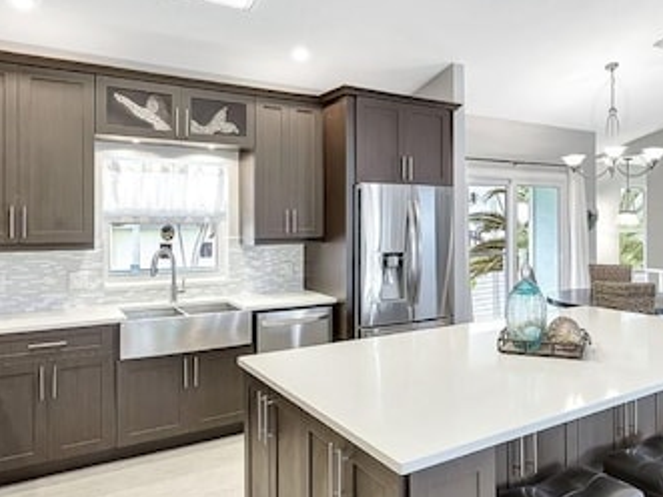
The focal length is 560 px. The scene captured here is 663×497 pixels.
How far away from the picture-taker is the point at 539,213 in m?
6.21

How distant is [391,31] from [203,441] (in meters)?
3.06

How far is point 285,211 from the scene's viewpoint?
14.0ft

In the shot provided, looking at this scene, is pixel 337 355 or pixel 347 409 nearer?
pixel 347 409

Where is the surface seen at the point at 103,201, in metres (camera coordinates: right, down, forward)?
(-1.50, -0.33, 4.05)

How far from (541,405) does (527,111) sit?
15.6 feet

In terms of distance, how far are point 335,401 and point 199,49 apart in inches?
117

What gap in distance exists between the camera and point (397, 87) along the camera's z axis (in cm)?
471

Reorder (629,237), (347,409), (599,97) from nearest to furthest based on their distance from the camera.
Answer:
(347,409) → (599,97) → (629,237)

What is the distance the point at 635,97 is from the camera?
5.49m

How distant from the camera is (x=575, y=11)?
3.75 meters

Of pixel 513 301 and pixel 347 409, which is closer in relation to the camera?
pixel 347 409

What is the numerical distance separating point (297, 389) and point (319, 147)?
9.14 feet

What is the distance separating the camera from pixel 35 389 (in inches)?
135

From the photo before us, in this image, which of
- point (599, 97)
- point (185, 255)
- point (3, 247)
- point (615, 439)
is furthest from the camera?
point (599, 97)

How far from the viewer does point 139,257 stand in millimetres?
4202

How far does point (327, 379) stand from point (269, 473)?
50 centimetres

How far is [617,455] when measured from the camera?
1.90m

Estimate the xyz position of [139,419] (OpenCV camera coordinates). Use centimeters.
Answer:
(-113, 104, 368)

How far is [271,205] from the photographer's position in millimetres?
4237

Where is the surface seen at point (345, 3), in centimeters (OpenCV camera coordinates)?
(11, -154, 349)

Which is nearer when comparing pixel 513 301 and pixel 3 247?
pixel 513 301

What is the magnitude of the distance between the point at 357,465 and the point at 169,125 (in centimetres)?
297
